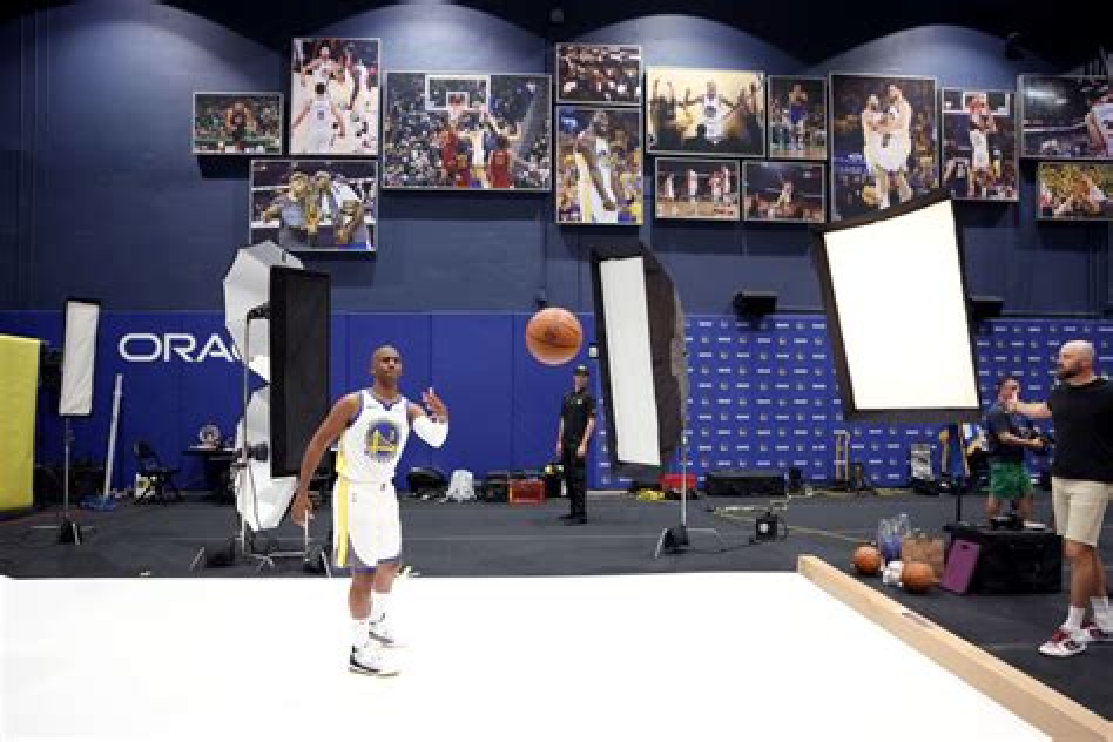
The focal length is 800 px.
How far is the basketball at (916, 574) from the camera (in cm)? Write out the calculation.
Endpoints: (900, 577), (936, 577)
True size ≈ 27.1 cm
Apparent size = 936 - 900 = 36 px
Depth = focal length * true size / apparent size = 800 * 27.1 / 36 = 602.2 cm
